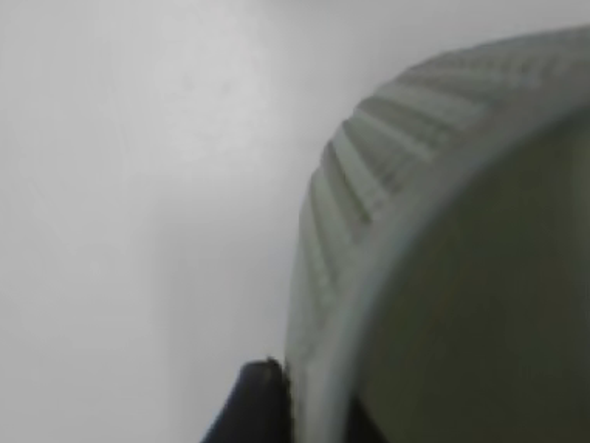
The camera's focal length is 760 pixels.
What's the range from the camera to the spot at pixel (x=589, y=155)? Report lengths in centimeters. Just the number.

18.0

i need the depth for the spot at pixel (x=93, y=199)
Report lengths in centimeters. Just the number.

21.5

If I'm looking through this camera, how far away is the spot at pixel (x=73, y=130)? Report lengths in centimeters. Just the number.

21.0

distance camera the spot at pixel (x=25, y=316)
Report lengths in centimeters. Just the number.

22.3

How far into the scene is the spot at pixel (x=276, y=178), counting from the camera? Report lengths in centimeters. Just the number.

21.5

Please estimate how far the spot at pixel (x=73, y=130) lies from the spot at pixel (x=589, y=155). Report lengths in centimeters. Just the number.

13.3

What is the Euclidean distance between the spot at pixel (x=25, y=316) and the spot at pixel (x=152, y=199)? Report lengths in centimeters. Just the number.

5.2

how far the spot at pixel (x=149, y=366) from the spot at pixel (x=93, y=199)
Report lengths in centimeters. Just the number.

5.3

